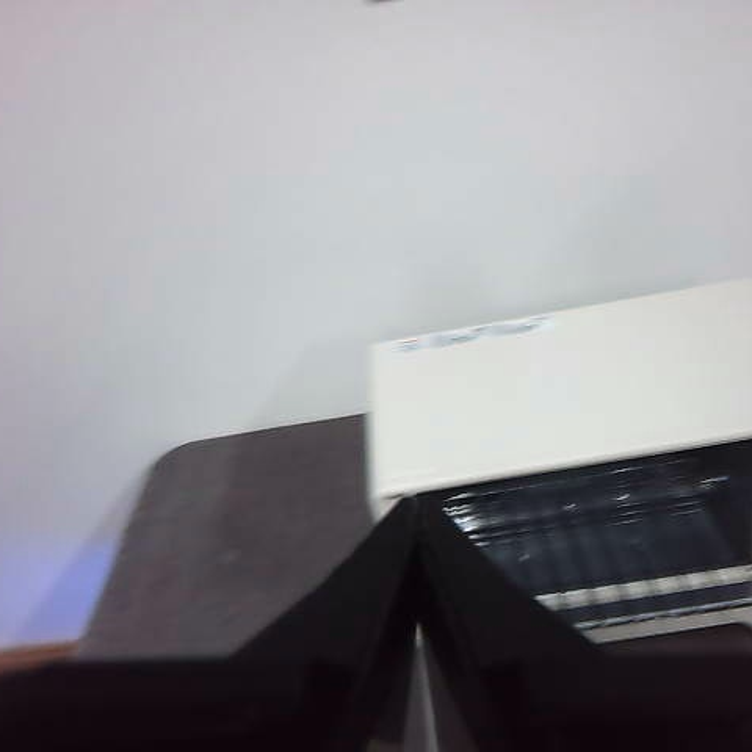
approach-axis distance from the gripper tips to the oven @ (624, 441) (millimetres):
342
fingertip-to-oven @ (624, 441) lateral offset (millimetres):
right: 143
